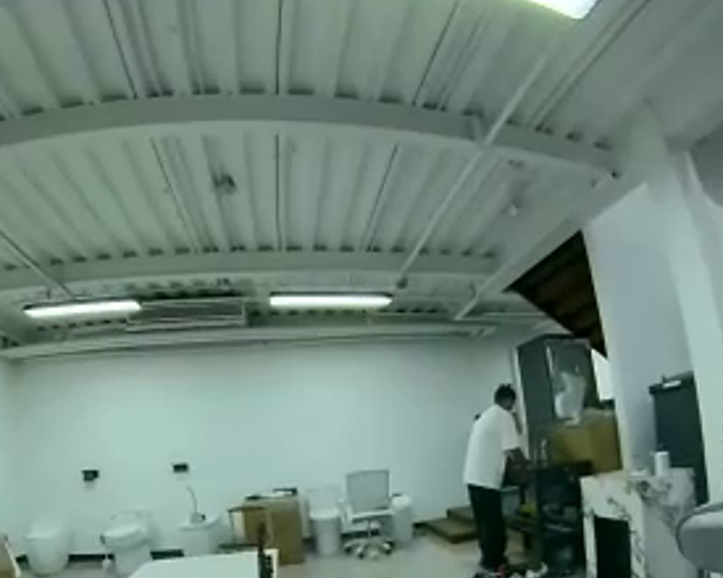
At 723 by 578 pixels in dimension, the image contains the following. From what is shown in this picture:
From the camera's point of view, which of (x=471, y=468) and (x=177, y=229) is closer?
(x=471, y=468)

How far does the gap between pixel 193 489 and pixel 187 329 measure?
1.89 m

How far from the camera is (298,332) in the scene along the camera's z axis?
4.82 m

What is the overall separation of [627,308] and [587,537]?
69.73 inches

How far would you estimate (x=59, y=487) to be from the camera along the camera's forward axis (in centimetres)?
391.7

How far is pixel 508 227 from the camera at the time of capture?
3.60 meters

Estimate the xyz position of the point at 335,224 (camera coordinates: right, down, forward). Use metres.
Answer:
(-0.220, -0.540, 3.455)

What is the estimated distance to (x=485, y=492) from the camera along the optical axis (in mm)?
2632

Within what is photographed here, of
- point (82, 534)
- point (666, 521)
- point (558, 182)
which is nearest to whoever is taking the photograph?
point (666, 521)

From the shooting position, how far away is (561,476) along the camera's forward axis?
241.0cm

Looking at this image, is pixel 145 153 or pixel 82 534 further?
pixel 82 534

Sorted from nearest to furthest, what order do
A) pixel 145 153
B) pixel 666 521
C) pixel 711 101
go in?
1. pixel 666 521
2. pixel 711 101
3. pixel 145 153

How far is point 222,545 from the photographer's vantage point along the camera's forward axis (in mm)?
3514

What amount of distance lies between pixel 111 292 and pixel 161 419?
62.59 inches

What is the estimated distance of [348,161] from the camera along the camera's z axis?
8.939ft

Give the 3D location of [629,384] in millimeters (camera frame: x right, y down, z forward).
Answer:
(1975, 619, 2509)

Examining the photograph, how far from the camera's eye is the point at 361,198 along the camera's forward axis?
3126 millimetres

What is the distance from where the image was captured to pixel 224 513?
3879 millimetres

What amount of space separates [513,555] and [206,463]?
140.94 inches

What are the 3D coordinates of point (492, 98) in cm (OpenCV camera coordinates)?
(71.3, -112.1, 223.7)

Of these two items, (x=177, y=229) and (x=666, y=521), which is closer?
(x=666, y=521)

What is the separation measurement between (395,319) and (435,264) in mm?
1406

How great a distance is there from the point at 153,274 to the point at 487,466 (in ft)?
10.71
